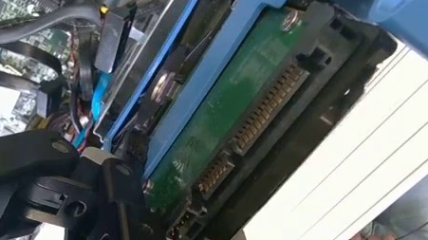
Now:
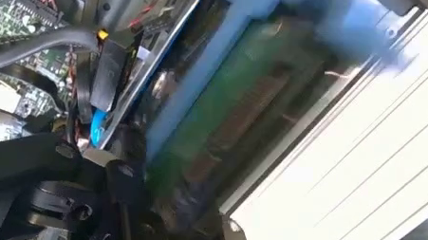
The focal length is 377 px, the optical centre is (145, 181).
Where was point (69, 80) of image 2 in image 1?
[71, 63]
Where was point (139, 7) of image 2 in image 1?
out of view
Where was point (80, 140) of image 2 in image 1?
[81, 118]
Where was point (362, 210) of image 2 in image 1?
[344, 185]
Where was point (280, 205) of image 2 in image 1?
hidden
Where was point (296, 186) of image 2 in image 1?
hidden
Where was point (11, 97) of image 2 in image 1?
hidden
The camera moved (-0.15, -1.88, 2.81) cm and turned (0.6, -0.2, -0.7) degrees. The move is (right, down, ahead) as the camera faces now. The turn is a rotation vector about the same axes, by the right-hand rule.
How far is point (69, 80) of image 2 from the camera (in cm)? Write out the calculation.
Match in image 1: (71, 63)
Lens distortion: small
With the camera's turn undone = (71, 63) rotated by (-0.6, 0.2, 0.7) degrees = (74, 67)
Shift in y = 67 − 80 = -13 px
Pixels from centre = 67 − 181 = -114 px
Depth = (focal length × move down − pixels from centre × move ahead) / shift = (377 × (-1.88) − (-114) × 2.81) / (-13) = (-708.76 − (-320.34)) / (-13) = -388.42 / (-13) = 29.9 cm
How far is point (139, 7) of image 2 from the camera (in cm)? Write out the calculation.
Match in image 1: out of view, so can't triangulate
Depth by eye ≈ 29.2 cm
